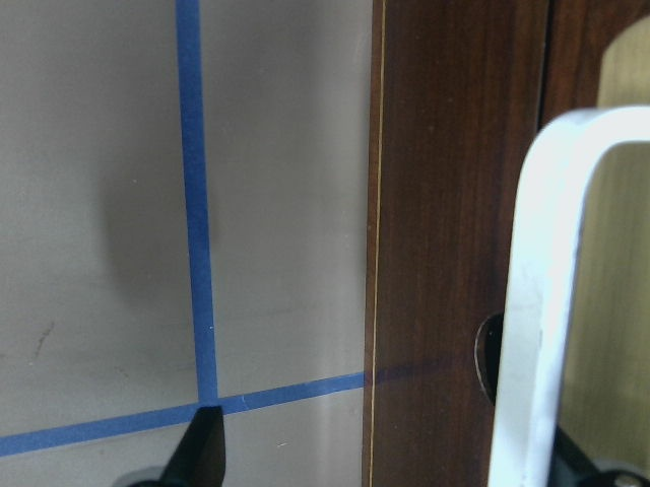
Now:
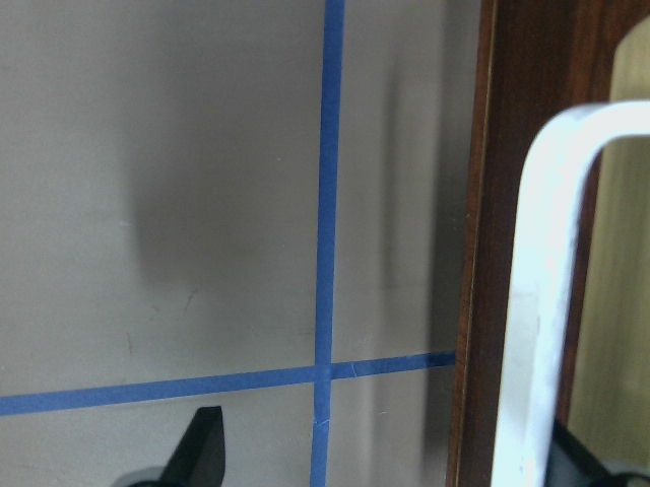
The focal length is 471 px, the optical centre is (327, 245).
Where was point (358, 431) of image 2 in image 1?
[255, 467]
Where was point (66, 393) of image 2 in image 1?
out of view
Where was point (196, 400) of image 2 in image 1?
[61, 451]
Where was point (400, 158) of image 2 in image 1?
[279, 174]
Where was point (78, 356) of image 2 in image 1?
out of view
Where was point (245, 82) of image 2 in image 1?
[86, 97]
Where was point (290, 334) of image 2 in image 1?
[167, 371]
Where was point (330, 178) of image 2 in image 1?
[199, 199]
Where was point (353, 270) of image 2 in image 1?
[235, 297]
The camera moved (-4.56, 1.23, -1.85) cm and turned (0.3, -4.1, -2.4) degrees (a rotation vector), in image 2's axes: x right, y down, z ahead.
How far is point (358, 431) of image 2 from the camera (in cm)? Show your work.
In image 1: (255, 467)
Lens distortion: small
With the camera's turn undone = (255, 467) rotated by (-0.3, 4.1, 2.4) degrees = (280, 466)
Shift in x = 280 - 358 = -78 px
Pixels from centre = 280 - 327 = -47 px
Depth = (focal length * move right - pixels from centre * move ahead) / shift = (471 * (-4.56) - (-47) * (-1.85)) / (-78) = (-2147.76 - 86.95) / (-78) = -2234.71 / (-78) = 28.7 cm
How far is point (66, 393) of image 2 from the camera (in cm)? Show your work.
In image 1: out of view, so can't triangulate
Depth by eye: about 23.1 cm
